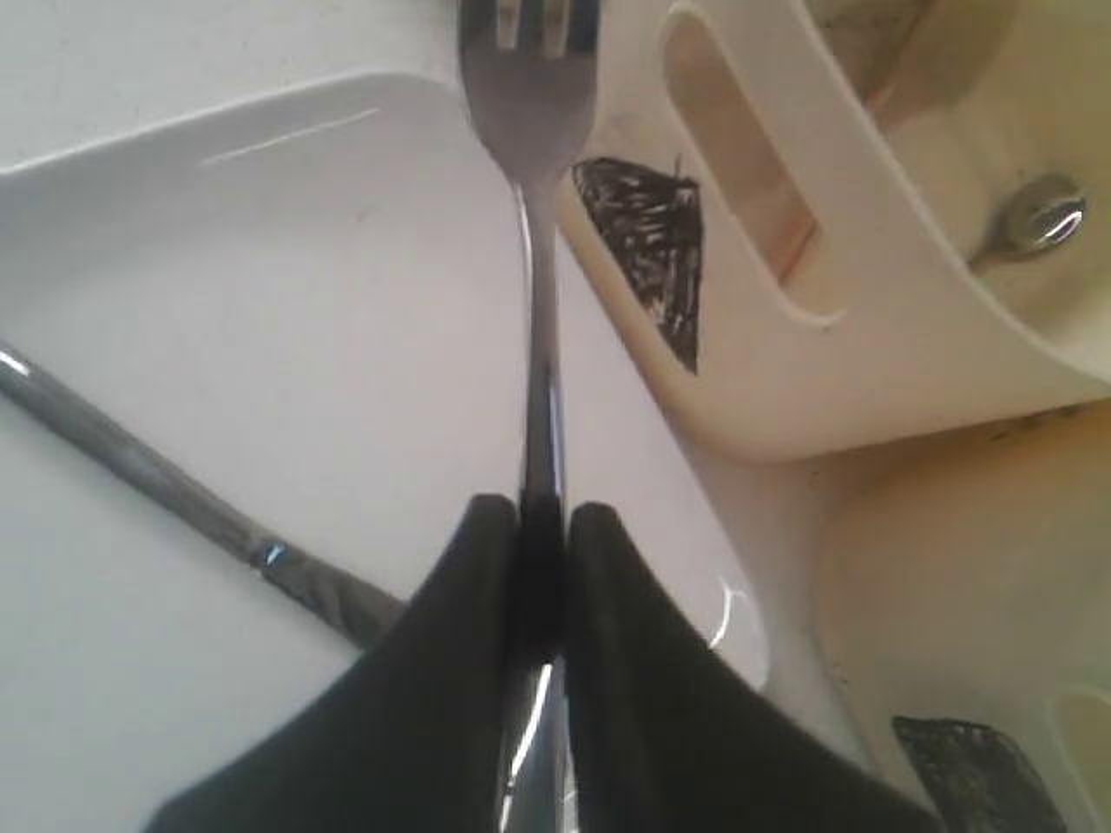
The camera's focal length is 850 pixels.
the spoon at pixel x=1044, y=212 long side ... 2.1 inches
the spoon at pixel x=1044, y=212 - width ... 1.0 inches
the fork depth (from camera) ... 5.0 inches
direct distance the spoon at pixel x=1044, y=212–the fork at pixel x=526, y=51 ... 12.8 inches
